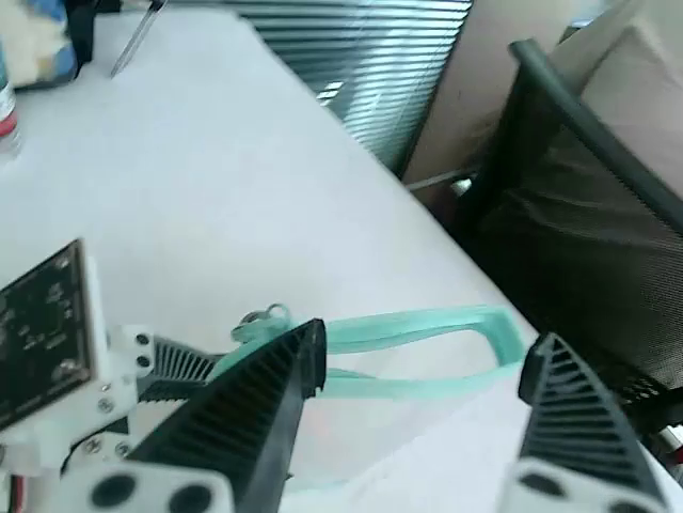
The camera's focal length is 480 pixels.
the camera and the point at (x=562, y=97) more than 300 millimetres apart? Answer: yes
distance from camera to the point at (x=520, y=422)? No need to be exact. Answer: approx. 444 millimetres
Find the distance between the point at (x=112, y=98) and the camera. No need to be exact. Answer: approx. 485 millimetres
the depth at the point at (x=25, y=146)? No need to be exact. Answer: approx. 413 millimetres
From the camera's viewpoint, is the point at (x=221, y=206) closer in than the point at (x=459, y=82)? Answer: yes
